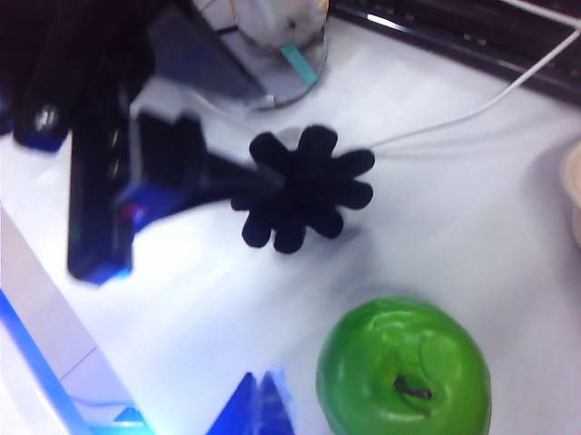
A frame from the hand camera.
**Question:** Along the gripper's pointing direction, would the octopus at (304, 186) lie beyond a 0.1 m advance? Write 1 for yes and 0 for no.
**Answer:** 1

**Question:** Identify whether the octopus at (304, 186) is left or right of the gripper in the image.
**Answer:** right

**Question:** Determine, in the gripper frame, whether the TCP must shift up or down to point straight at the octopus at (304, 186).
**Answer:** down

